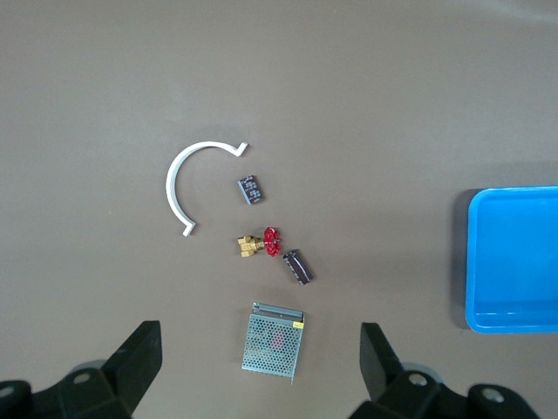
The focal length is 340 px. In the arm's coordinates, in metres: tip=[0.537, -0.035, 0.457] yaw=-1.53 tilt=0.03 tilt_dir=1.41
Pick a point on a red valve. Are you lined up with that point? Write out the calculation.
Red valve: pixel (272, 240)
Where the gripper would land: (283, 226)
Offset right in the picture: about -0.019 m
Offset up in the picture: about -0.019 m
Picture right, in the arm's axes = (cos(yaw), sin(yaw)) = (cos(-1.53), sin(-1.53)) = (0.041, -0.999)
Picture up, in the arm's axes = (-sin(yaw), cos(yaw)) = (0.999, 0.041)
Move = offset right * picture right + offset up * picture up = -0.019 * (0.041, -0.999) + (-0.019) * (0.999, 0.041) = (-0.020, 0.018) m
New position = tip + move = (0.537, -0.035) + (-0.020, 0.018) = (0.517, -0.017) m
Length of the move = sqrt((-0.020)^2 + 0.018^2) = 0.027 m
Lined up (within 0.02 m)? 0.027 >= 0.02, so no
